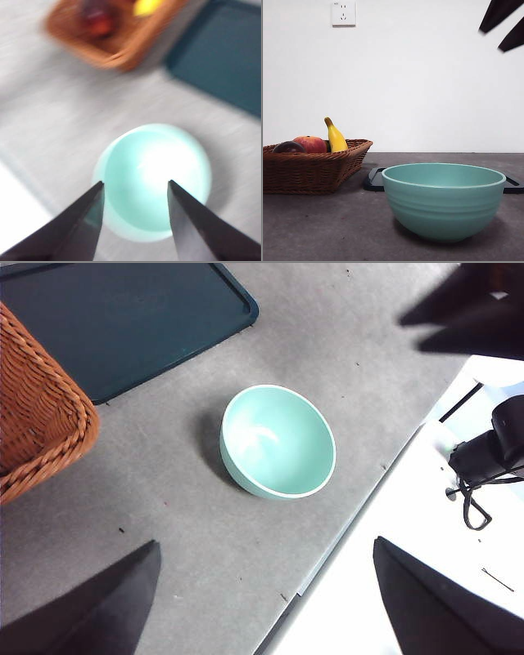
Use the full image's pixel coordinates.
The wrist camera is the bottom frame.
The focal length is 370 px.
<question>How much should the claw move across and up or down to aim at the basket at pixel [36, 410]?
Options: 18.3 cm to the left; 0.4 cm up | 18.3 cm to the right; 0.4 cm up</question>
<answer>18.3 cm to the left; 0.4 cm up</answer>
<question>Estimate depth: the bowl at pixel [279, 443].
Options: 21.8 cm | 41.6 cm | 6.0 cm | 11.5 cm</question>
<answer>41.6 cm</answer>
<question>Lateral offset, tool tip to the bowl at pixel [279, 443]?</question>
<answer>1.2 cm to the right</answer>
